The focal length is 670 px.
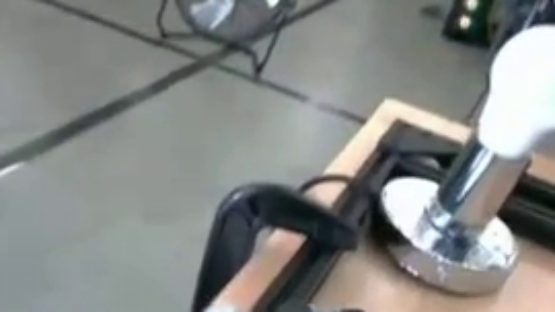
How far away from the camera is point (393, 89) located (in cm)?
313.6

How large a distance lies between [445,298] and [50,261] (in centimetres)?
138.6

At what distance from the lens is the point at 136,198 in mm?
1908

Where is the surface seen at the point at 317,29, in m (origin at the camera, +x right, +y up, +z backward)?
(0.210, 0.668, -3.646)

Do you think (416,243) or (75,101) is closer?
(416,243)

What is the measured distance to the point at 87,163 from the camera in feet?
6.61

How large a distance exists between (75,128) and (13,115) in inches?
7.80

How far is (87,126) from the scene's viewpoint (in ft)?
7.28

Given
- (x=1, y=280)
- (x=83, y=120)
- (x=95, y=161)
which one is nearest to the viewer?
(x=1, y=280)

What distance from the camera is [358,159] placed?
20.09 inches

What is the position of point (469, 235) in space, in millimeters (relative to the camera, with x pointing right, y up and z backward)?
(119, -49, -411)

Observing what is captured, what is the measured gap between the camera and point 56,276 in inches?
61.35

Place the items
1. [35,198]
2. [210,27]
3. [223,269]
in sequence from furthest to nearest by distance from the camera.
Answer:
[210,27]
[35,198]
[223,269]

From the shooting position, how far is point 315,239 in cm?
37.9

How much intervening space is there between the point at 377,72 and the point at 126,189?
5.581 feet

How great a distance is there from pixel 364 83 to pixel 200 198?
1.39 m

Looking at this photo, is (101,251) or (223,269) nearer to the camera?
(223,269)

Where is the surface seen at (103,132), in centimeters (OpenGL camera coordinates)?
(-57.3, 7.4, -220.0)

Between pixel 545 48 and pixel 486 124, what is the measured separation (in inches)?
2.05

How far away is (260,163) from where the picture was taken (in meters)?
2.25

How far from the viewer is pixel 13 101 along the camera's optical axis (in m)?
2.24

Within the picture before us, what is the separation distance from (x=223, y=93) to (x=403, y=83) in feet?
3.30

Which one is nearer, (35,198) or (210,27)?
(35,198)
